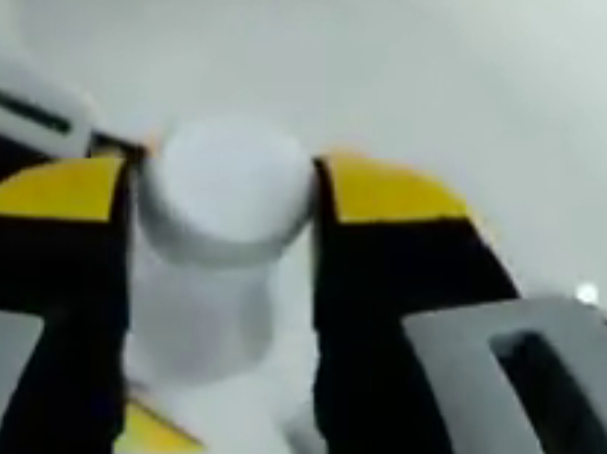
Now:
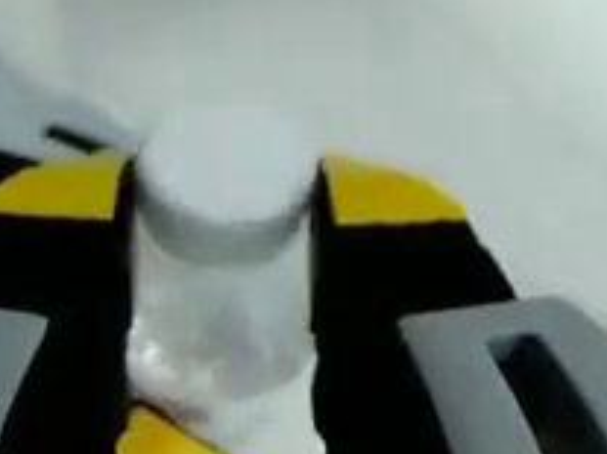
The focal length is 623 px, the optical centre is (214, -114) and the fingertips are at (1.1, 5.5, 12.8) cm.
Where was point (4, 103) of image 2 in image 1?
out of view
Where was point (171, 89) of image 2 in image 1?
[133, 70]
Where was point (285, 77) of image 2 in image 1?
[240, 59]
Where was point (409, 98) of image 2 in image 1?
[363, 80]
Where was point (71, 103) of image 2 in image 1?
[20, 78]
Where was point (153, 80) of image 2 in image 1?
[116, 62]
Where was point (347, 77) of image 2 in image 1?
[301, 59]
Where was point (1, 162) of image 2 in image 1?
out of view
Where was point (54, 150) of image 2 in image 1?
[5, 120]
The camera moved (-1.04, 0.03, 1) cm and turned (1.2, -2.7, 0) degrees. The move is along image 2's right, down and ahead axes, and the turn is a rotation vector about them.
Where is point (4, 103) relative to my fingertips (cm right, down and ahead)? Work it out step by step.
Match in image 1: out of view, so can't triangulate
Estimated depth ~ 16.6 cm
Right of the camera ~ -6.1 cm
Down from the camera ~ 6.4 cm
Offset = (right, down, depth) - fingertips = (-6.1, 6.4, 16.6) - (1.1, 5.5, 12.8) = (-7.2, 0.9, 3.8) cm
Between the fingers? no
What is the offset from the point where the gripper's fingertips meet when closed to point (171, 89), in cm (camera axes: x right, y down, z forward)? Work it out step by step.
Match in image 1: (133, 70)
Lens distortion: too large to triangulate
Estimated depth ~ 34.1 cm
Right of the camera ~ -2.5 cm
Down from the camera ~ 11.6 cm
Offset = (right, down, depth) - fingertips = (-2.5, 11.6, 34.1) - (1.1, 5.5, 12.8) = (-3.6, 6.1, 21.3) cm
Between the fingers? no
